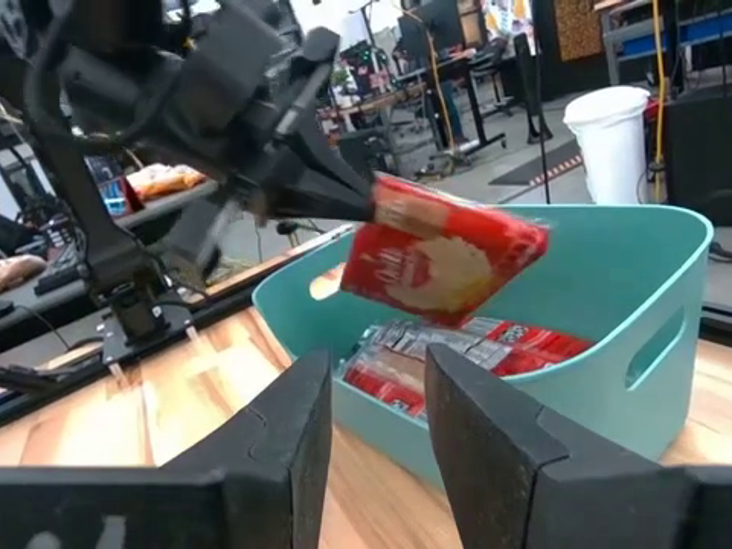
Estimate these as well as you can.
From the viewpoint of this shot, is the spot at pixel 170,359 under 0.45 metres away? Reply YES or NO. Answer: NO
Range to the spot at pixel 375,136? Reply in plain English. Answer: 3.96 metres from the camera.
Which sits closer to the camera, the spot at pixel 728,192 or the spot at pixel 224,89, in this frame? Reply in plain English. Answer: It's the spot at pixel 224,89.
Depth ordering question: the spot at pixel 375,80 in front of the spot at pixel 629,331 relative to the camera? Reply YES or NO. Answer: NO
how far away is the spot at pixel 728,192 from the spot at pixel 629,331
Reply in plain English. Answer: Just about 2.07 metres.
Does the spot at pixel 163,215 lie beyond 0.4 metres of the camera? Reply YES or NO. Answer: YES
Distance of the spot at pixel 224,89 relative to the spot at pixel 170,359? Reply in plain English. Answer: The distance is about 0.44 metres.
Straight-line distance, the spot at pixel 375,80 to the spot at pixel 375,136? Reply in plain English. Answer: Straight line: 0.42 metres.
